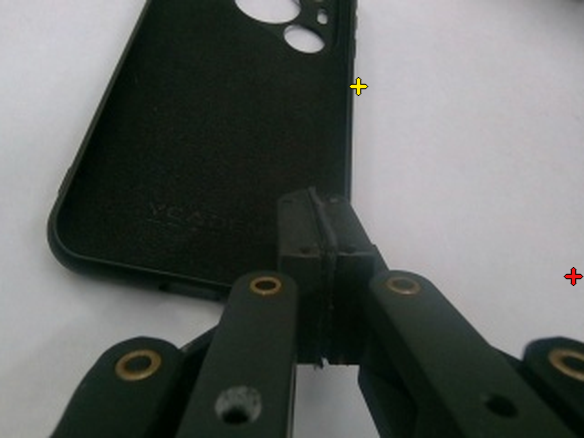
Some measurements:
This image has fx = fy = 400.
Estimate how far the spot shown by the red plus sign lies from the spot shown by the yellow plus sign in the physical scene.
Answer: 10.3 centimeters
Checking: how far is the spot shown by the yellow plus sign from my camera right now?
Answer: 16.1 centimeters
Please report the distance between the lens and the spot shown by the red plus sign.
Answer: 14.2 centimeters
